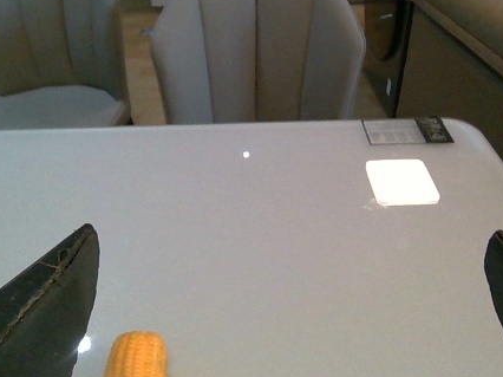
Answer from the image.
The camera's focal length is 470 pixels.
**Distance and direction, both horizontal and vertical, from the gripper's aim to the corn at pixel (136, 370)?
(A) left: 10.2 cm; up: 28.0 cm
(B) right: 10.2 cm; up: 28.0 cm
(C) left: 10.2 cm; down: 28.0 cm
(D) right: 10.2 cm; down: 28.0 cm**
(C) left: 10.2 cm; down: 28.0 cm

**how far forward must the claw go to be level with the corn at pixel (136, 370)
(A) 15.6 cm
(B) 33.9 cm**
(A) 15.6 cm

